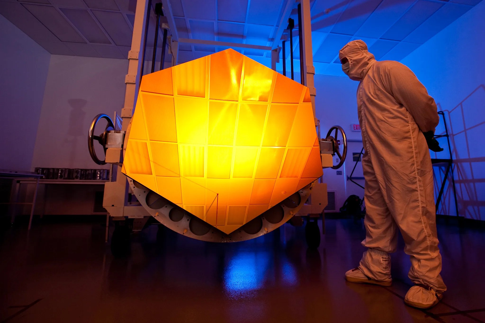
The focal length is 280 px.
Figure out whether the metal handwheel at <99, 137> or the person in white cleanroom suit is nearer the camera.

the person in white cleanroom suit

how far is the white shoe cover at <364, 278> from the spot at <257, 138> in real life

approximately 1.13 m

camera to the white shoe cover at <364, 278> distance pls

approximately 1.77 m

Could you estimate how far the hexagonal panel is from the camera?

approximately 1.89 m

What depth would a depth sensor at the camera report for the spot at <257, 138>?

approximately 1.94 m

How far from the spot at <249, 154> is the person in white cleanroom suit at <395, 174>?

approximately 0.91 m

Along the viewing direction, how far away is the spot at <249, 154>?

approximately 1.94 m

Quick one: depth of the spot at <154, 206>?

approximately 2.04 m

